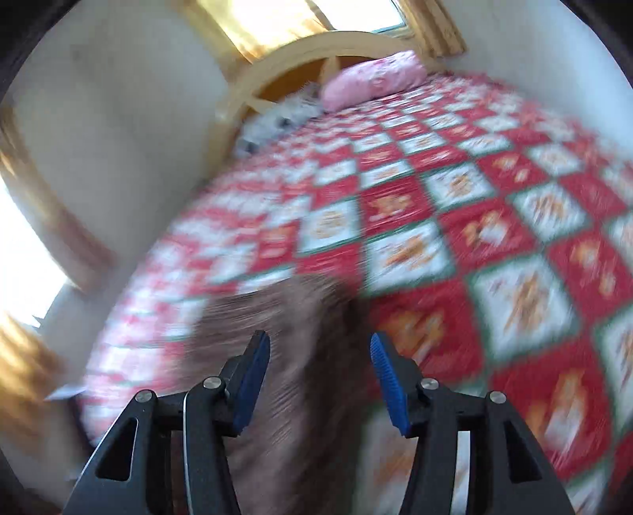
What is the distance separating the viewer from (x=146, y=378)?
330mm

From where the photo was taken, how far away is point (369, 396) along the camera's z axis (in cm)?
15.5

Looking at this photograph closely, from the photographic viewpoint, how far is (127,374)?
1.250 ft

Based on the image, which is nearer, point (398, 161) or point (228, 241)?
point (398, 161)

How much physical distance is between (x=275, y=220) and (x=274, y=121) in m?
1.05

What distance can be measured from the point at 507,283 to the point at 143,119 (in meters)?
2.44

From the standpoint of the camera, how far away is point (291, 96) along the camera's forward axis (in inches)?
47.15

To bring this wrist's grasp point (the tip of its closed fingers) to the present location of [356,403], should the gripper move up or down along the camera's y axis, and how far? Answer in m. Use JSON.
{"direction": "down", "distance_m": 0.053}

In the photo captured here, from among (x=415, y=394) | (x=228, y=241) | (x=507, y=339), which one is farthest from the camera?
(x=228, y=241)

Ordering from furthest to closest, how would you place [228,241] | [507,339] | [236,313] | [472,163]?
1. [228,241]
2. [472,163]
3. [236,313]
4. [507,339]

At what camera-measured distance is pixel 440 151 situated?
345mm

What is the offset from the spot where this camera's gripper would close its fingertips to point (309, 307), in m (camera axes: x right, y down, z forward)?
(-0.008, -0.009, 0.063)

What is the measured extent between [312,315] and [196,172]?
206.7cm

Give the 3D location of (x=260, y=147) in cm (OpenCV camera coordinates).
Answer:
(-33.6, -72.2, 124.5)

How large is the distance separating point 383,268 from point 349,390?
131mm

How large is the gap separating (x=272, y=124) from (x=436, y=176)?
119.0cm

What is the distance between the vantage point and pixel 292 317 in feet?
0.65

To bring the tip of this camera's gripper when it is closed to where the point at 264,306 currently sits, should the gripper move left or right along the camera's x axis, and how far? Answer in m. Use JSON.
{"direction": "left", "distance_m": 0.054}

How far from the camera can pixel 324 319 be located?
0.595 ft

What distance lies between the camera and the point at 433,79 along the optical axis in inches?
32.65

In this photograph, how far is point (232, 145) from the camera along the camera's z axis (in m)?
1.54

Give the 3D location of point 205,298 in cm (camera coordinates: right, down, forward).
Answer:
(-19.3, 4.4, 38.2)

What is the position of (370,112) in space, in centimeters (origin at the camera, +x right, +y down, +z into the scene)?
(18.5, -57.3, 72.5)

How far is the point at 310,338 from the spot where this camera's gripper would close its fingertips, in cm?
4.3

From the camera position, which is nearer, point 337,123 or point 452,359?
point 452,359

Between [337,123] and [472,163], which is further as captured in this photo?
[337,123]

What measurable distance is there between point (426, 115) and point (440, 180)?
0.35 metres
